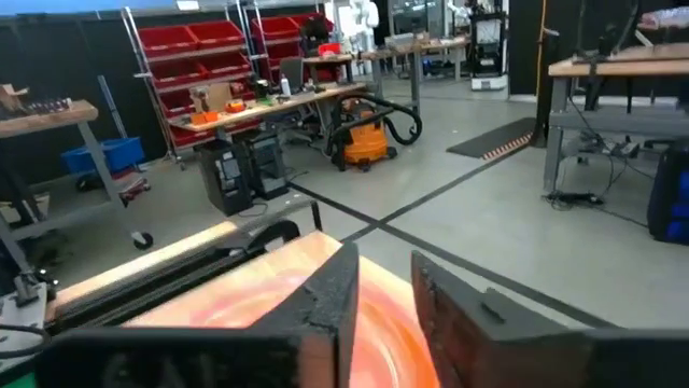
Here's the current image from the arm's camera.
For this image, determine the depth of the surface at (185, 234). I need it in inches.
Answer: 95.1 in
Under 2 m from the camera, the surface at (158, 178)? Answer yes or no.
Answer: no
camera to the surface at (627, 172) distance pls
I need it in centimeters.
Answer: 244.7 cm
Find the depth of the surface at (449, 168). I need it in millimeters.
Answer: 2899 mm
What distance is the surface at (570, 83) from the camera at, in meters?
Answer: 2.021 m
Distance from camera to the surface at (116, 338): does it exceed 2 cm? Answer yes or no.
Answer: yes
